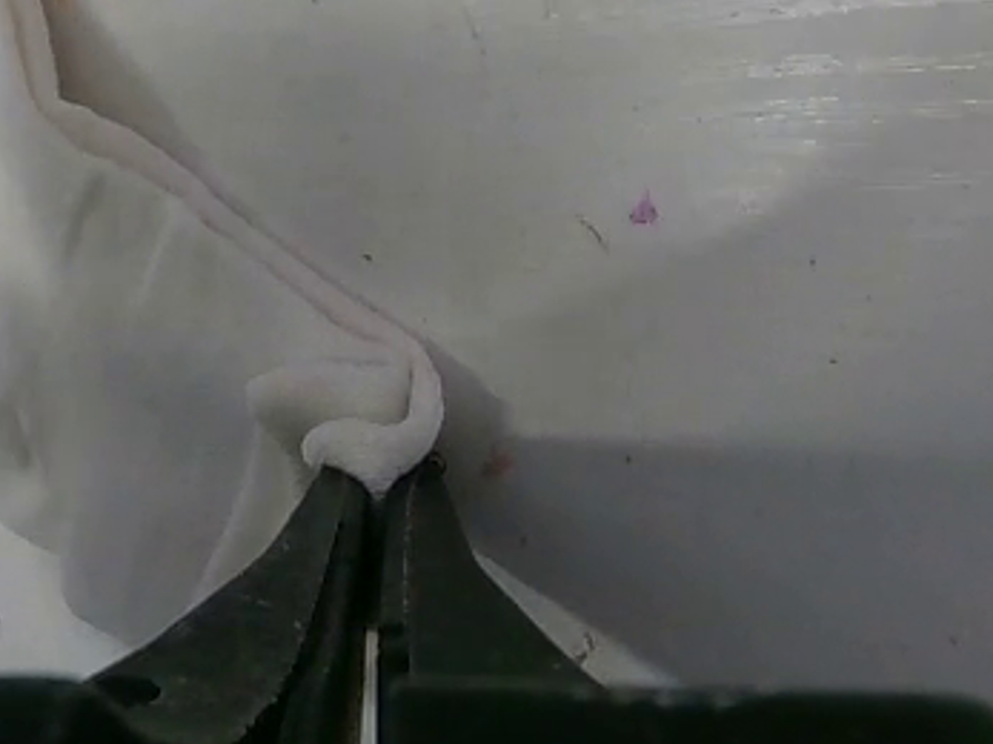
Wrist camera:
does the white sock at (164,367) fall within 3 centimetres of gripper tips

no

